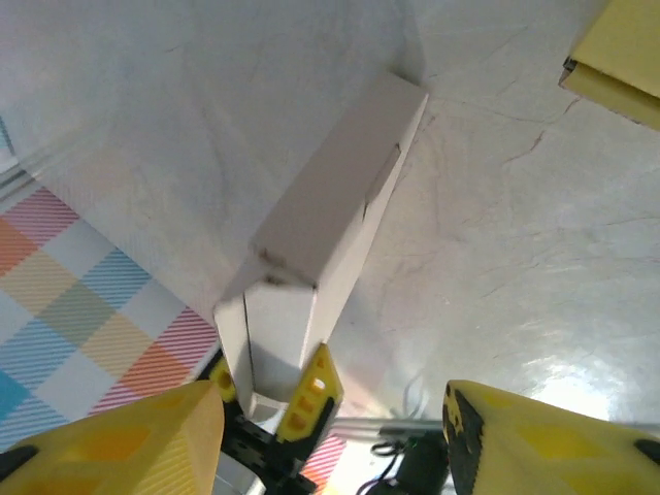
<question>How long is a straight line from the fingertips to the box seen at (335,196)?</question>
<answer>0.087m</answer>
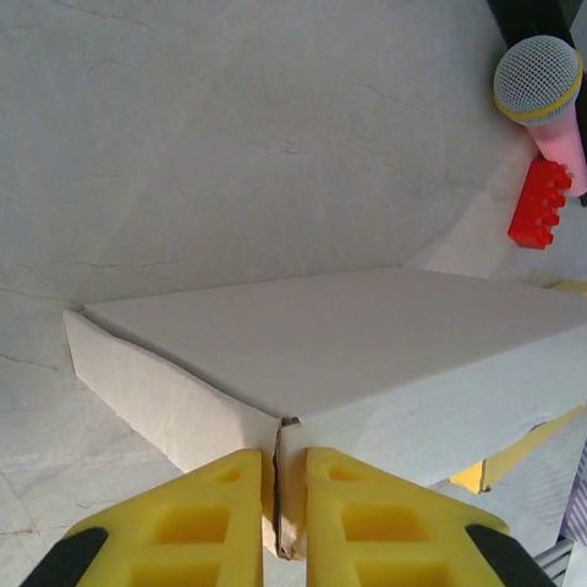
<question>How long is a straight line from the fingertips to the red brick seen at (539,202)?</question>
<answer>0.365m</answer>
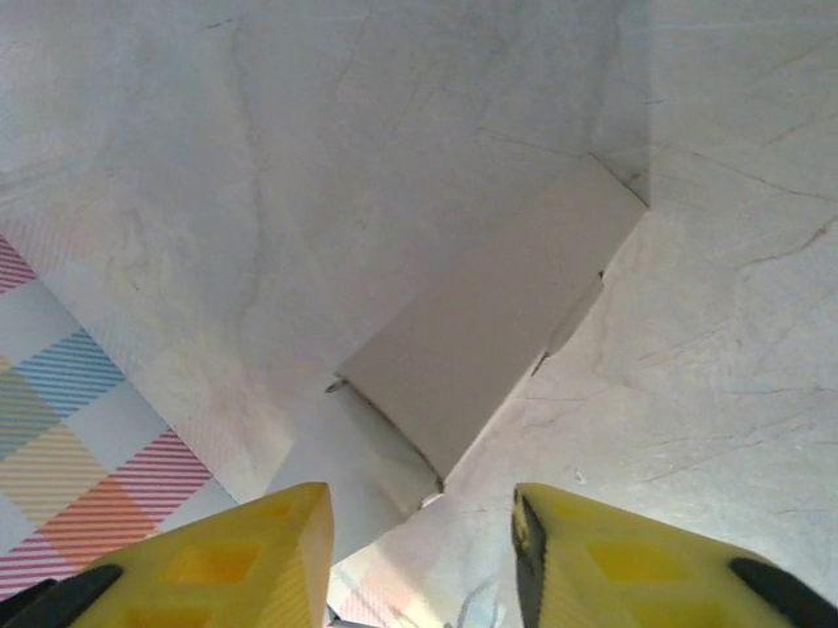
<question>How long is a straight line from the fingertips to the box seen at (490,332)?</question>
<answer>0.039m</answer>
